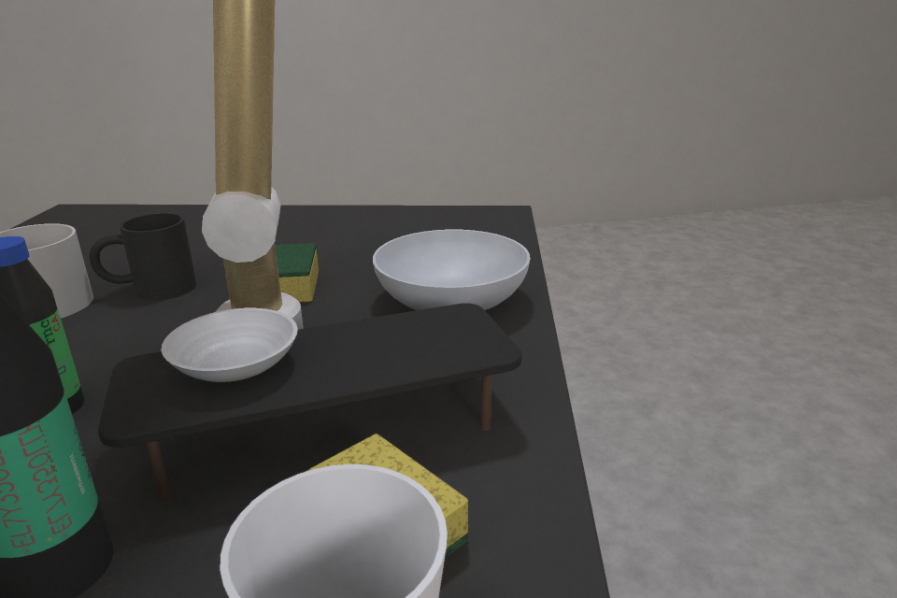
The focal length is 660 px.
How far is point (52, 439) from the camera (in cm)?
34.0
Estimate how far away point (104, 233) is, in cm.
93.7
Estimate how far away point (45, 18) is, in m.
2.42
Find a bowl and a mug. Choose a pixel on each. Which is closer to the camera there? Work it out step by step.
Bowl: at (230, 344), depth ~ 50.0 cm
Mug: at (151, 256), depth ~ 70.8 cm
Compare the depths: 50.0 < 70.8
Answer: bowl
